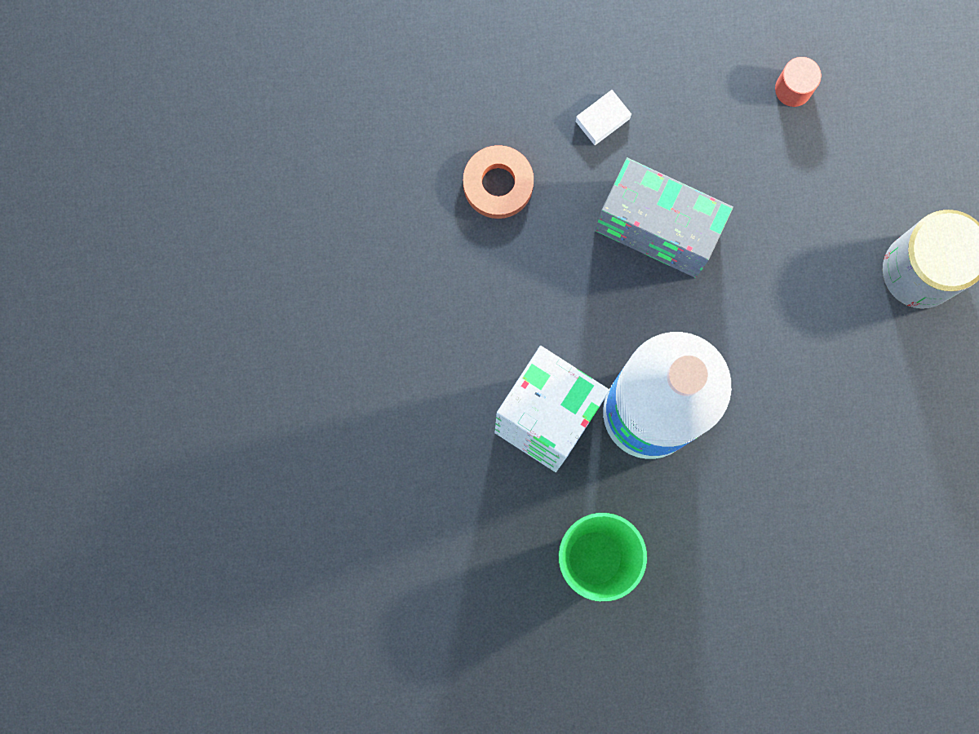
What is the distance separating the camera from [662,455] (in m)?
1.607

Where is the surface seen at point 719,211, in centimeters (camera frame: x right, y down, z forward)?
(20.7, -14.0, 157.2)

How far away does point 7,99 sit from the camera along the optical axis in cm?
167.9

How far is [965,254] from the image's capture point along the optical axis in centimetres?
155.3

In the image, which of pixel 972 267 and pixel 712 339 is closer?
pixel 972 267

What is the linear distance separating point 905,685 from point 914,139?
520 mm

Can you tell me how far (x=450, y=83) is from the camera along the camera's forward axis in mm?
1683

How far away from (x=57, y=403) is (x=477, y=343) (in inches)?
15.78

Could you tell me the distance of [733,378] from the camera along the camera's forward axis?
1.650 metres

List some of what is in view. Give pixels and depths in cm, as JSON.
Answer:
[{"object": "can", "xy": [933, 259], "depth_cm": 155.2}]

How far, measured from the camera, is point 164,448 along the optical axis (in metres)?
1.639

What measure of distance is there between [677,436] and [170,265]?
1.786 ft

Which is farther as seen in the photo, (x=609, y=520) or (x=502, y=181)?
(x=502, y=181)

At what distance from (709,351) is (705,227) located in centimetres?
20.4

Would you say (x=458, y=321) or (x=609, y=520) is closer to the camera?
(x=609, y=520)

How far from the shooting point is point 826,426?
5.396 ft

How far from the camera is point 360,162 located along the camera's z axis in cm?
167.3

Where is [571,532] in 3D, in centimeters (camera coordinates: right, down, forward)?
(7.2, 14.6, 153.4)
